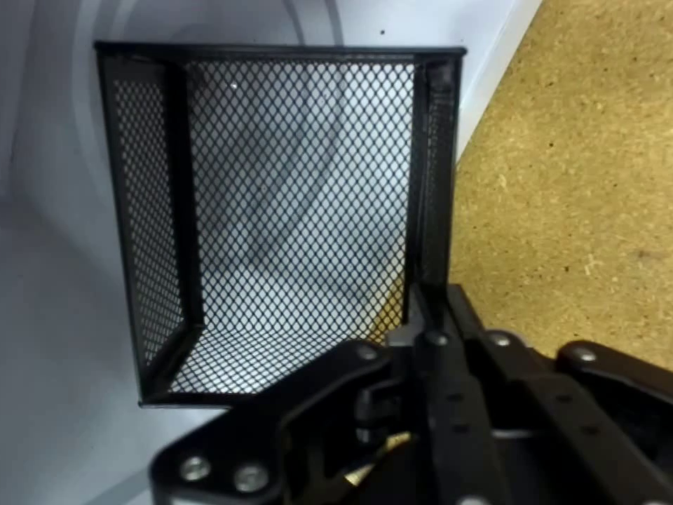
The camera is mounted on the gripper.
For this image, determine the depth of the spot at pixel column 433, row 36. 21.7cm
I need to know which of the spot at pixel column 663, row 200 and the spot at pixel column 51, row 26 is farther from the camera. The spot at pixel column 51, row 26
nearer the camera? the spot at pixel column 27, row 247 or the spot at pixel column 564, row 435 The spot at pixel column 564, row 435
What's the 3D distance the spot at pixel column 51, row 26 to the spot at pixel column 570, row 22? 34.6cm
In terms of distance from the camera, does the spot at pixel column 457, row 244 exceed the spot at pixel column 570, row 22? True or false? True
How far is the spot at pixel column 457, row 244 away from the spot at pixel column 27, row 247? 30.2cm
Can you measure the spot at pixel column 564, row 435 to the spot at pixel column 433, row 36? 18.0cm
